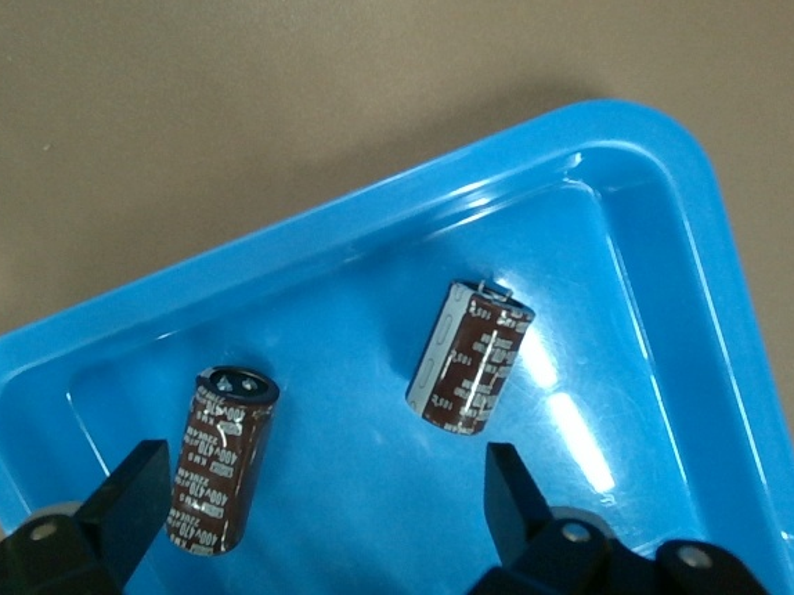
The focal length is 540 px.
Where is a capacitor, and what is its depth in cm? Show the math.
Position in the image: (233, 404)
Endpoints: (195, 552), (242, 368)
Span in pixels = sqrt((242 - 195)^2 + (552 - 368)^2) = 190 px
Actual span ≈ 6.6 cm
Depth = focal length * actual span / span in pixels = 540 * 6.6 / 190 = 18.8 cm
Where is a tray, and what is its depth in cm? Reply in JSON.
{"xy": [638, 408], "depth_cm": 20.3}
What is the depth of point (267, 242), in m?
0.166
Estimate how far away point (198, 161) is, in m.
0.193
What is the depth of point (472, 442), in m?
0.207
